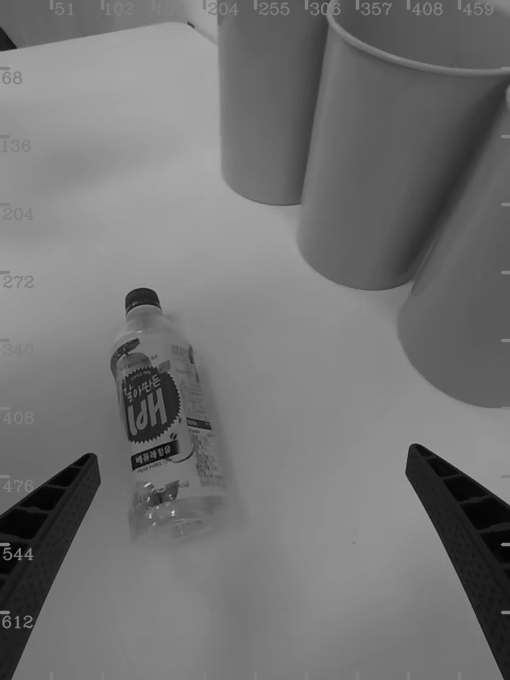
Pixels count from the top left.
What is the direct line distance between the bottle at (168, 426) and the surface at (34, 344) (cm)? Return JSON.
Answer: {"value_cm": 19.2}
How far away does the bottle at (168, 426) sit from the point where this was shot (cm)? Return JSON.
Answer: {"value_cm": 28.4}
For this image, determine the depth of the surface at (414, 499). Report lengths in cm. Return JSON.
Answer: {"value_cm": 33.1}
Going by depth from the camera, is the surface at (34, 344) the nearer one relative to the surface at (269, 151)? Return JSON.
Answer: {"value": true}
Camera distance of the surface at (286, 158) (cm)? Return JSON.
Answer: {"value_cm": 47.3}
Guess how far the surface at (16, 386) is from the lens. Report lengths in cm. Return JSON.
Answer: {"value_cm": 36.8}
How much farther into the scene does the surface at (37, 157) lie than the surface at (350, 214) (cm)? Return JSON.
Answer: {"value_cm": 17.2}
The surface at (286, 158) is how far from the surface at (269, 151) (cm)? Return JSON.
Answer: {"value_cm": 2.1}
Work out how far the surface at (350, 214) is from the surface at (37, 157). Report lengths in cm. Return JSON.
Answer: {"value_cm": 43.7}
